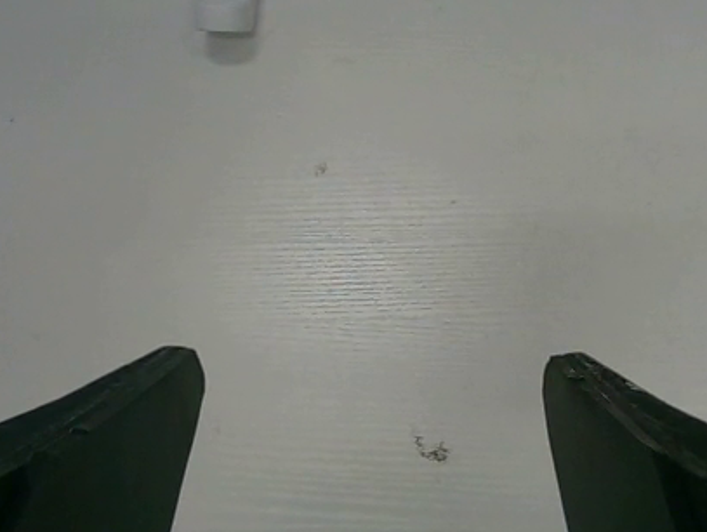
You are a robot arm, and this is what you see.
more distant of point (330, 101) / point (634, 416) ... point (330, 101)
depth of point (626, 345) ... 32.7 cm
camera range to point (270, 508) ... 32.5 cm
